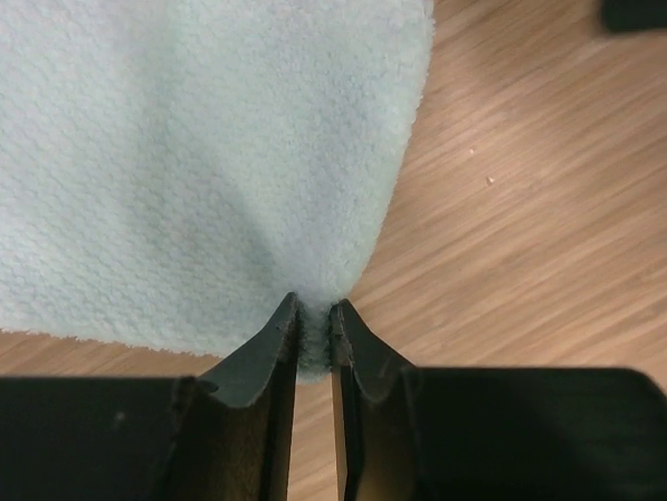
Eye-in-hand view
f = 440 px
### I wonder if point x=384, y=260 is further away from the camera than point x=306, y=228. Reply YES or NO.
YES

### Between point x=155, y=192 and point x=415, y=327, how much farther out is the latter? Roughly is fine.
Around 3 centimetres, I think.

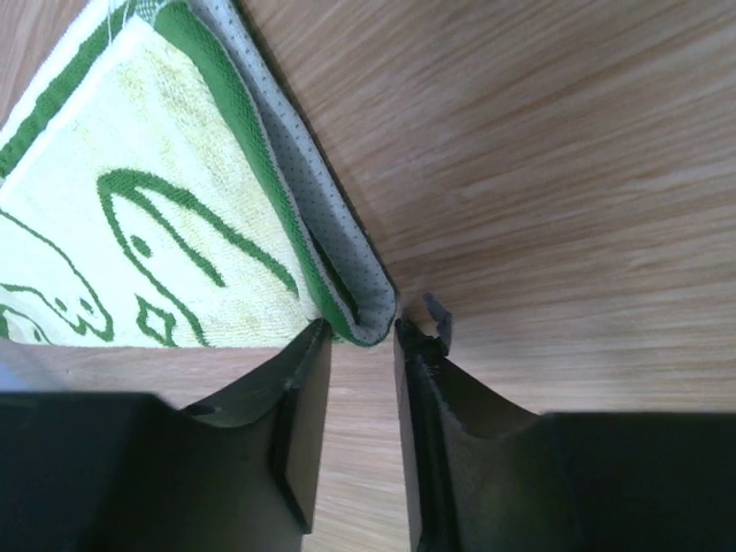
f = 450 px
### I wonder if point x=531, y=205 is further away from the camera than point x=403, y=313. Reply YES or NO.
NO

